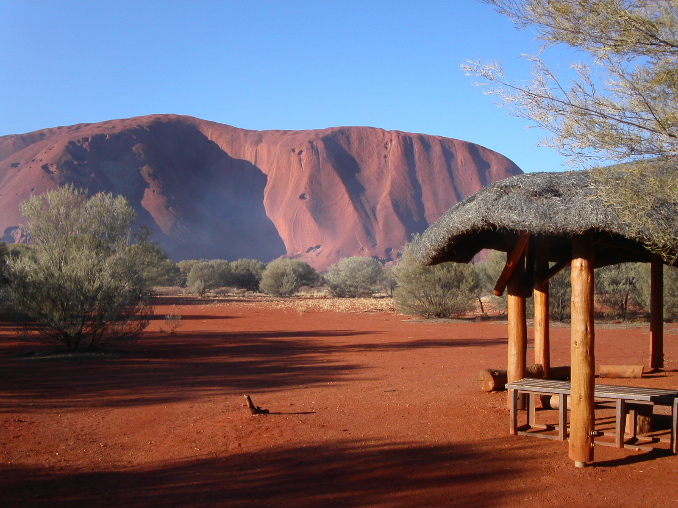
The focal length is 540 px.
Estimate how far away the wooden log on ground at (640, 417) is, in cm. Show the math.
Endpoints: (638, 404), (638, 434)
True size ≈ 31.4 cm
Size in the image = 434 - 404 = 30 px
Distance from the camera = focal length × true size / size in the image = 540 × 31.4 / 30 = 565.2 cm
